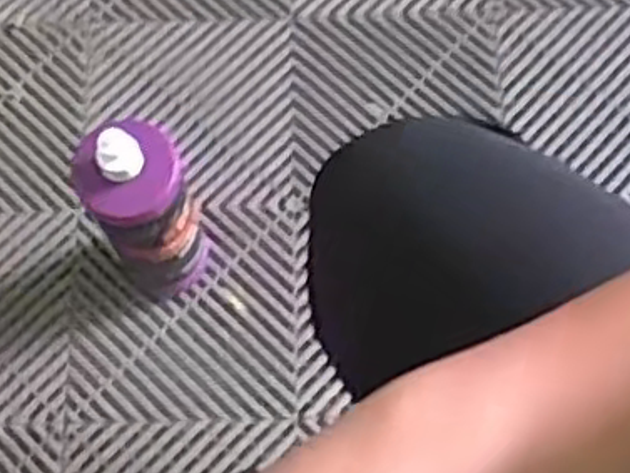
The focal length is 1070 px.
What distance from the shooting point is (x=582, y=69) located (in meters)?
1.04

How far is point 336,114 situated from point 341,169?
0.42 metres

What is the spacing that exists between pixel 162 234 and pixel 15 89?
1.071ft

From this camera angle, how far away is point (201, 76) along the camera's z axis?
107.9 centimetres

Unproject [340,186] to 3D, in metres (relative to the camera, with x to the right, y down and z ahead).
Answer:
(0.015, -0.030, 0.645)

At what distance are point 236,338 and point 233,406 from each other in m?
0.07

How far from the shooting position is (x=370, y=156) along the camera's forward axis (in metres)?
0.64

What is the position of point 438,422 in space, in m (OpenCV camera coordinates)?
(0.037, 0.056, 0.322)

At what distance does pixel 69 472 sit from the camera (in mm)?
941

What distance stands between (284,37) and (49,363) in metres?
0.40

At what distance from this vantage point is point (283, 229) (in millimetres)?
1017

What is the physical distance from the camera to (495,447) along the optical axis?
1.073 ft

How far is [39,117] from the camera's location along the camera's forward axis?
107.7 centimetres

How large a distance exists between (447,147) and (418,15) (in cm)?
48.2

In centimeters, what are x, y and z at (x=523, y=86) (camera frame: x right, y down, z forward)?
(20.4, -14.7, 104.9)

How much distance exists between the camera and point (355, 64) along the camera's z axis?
107.0cm

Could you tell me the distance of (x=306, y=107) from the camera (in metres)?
1.06

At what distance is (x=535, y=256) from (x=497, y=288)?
30 mm
